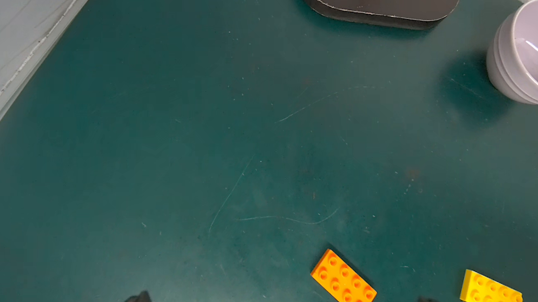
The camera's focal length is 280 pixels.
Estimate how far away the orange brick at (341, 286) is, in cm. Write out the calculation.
True size ≈ 3.3 cm
Opposite edges: (332, 296), (355, 272)
Size in the image = √((355 − 332)² + (296 − 272)²) = 33 px
Distance from the camera = focal length × true size / size in the image = 280 × 3.3 / 33 = 28.0 cm
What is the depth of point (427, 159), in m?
0.33
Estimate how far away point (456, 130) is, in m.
0.34
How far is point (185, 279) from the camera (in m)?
0.28
